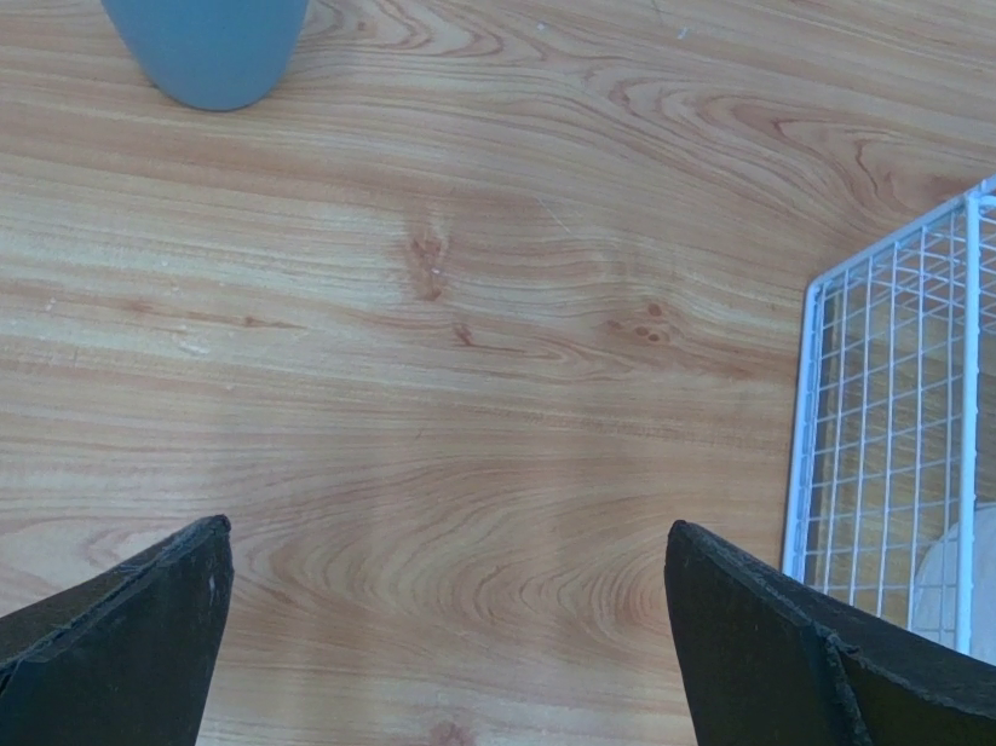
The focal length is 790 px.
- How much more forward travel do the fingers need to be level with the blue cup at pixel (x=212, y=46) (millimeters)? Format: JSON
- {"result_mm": 165}
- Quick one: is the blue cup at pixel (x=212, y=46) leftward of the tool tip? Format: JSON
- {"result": true}
